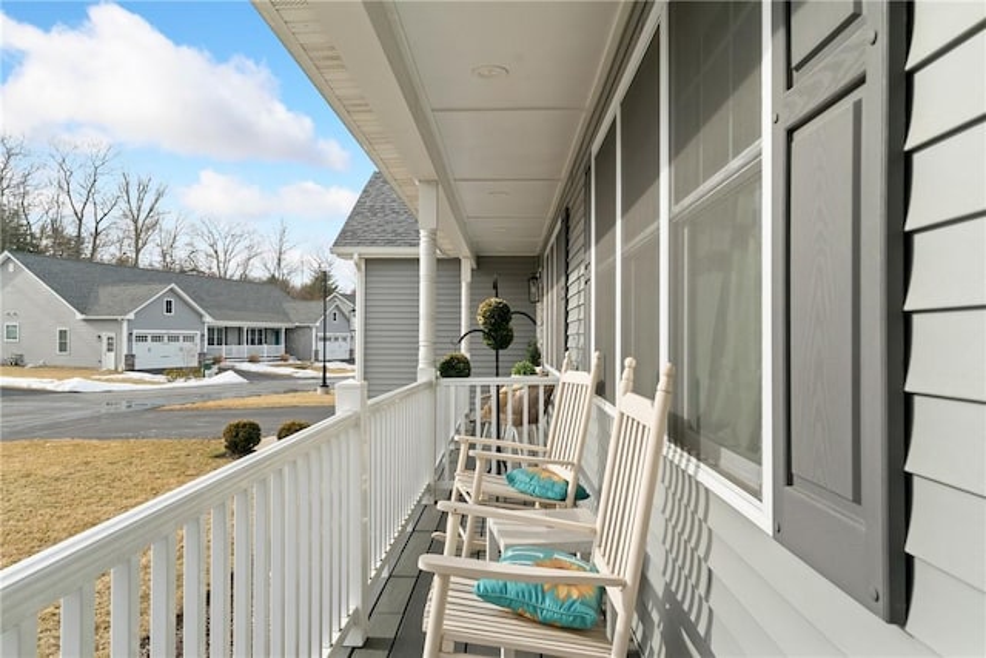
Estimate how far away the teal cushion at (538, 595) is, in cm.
173.4
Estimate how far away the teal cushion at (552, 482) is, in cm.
303.9
